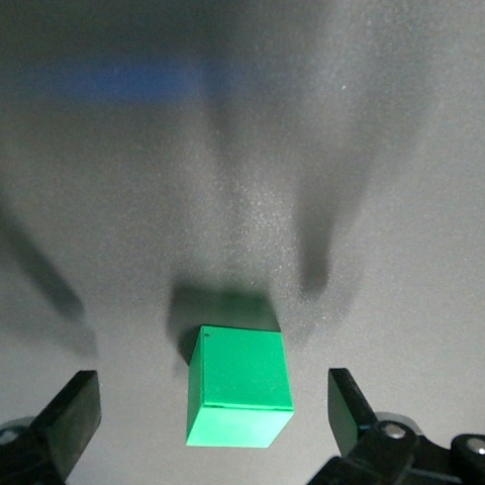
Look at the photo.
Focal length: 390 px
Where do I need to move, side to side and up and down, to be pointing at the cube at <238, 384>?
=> right by 1.0 centimetres, then up by 1.5 centimetres
